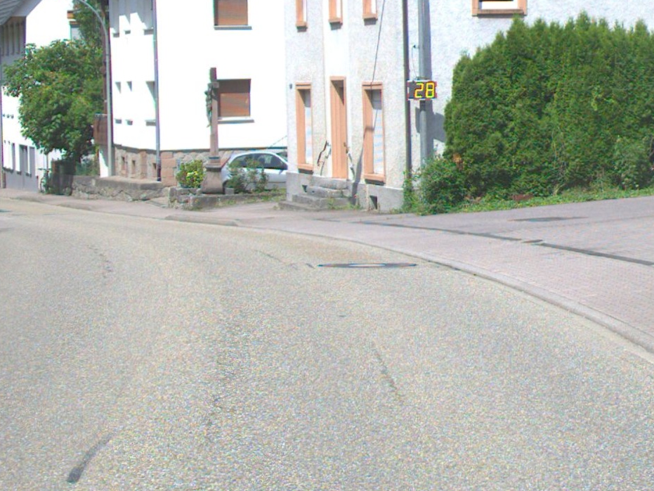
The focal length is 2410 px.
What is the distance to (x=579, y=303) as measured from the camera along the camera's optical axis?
22.5m

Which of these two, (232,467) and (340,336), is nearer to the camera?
(232,467)

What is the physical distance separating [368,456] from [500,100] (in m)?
36.6

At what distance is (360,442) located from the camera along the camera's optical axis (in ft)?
40.5

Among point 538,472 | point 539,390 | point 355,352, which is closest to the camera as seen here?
point 538,472

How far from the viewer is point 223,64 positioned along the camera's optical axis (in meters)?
77.0

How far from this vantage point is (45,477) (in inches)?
440

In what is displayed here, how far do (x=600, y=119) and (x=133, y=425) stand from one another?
1427 inches

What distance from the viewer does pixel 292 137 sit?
77.6 meters

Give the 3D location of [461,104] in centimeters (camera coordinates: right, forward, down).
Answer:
(296, 5288, -307)

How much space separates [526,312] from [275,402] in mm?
7448

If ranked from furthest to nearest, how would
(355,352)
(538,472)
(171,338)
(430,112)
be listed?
(430,112) > (171,338) > (355,352) > (538,472)

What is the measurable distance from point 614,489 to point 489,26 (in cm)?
4261

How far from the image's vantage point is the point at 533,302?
22.9 m

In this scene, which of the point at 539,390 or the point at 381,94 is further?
the point at 381,94

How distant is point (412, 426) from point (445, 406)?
3.13ft

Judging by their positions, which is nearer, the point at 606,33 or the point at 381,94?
the point at 606,33

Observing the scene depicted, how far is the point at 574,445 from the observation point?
1227 cm

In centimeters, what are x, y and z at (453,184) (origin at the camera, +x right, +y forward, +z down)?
(256, 4868, -123)

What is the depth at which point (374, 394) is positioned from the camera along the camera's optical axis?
14.7m

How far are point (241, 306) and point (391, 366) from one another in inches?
239

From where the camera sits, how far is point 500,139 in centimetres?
4806

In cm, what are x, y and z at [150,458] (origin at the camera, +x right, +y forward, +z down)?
(-85, 1166, 102)
